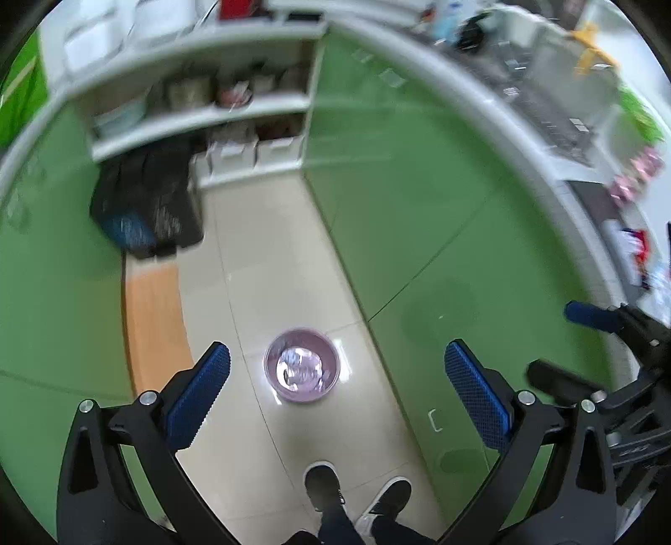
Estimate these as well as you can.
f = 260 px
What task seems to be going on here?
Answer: Possibly handling the basin on the floor
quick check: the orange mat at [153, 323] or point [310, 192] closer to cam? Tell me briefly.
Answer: It looks like the orange mat at [153, 323] is nearer.
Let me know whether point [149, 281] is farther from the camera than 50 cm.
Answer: Yes.
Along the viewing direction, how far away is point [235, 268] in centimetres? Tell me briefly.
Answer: I'd say 97.0 cm.
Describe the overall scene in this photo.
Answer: This is a wide-angle view looking down into a narrow kitchen with glossy green cabinets and a pale tiled floor. A round purple basin sits on the floor near a person's feet, and dark gripper jaws reach in from the bottom corners. Open shelves with containers are at the far end, and a sink and various items line the counter on the right.
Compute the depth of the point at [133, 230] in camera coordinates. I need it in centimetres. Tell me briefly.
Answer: Estimated at 72.1 cm.
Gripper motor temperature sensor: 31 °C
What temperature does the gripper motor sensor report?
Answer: 31 °C
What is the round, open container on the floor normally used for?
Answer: Holding water or other items
